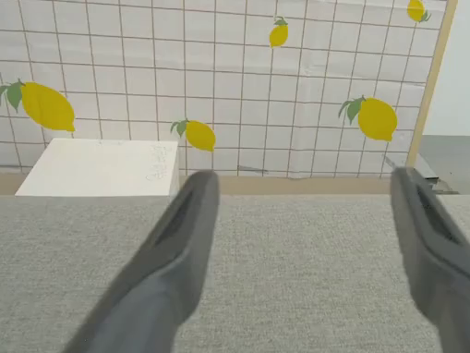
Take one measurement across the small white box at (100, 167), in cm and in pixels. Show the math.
Real size ≈ 23.2 cm
Edges: (34, 166), (176, 169)
Size in the image = √((176 − 34)² + (169 − 166)²) = 142 px
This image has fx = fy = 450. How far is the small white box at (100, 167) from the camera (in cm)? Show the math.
Depth = focal length × real size ÷ size in the image = 450 × 23.2 ÷ 142 = 73.5 cm
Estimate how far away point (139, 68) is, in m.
0.768
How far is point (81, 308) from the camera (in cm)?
23.5
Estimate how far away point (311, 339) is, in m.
0.230
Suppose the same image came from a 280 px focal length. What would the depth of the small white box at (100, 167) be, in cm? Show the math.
Depth = focal length × real size ÷ size in the image = 280 × 23.2 ÷ 142 = 45.7 cm
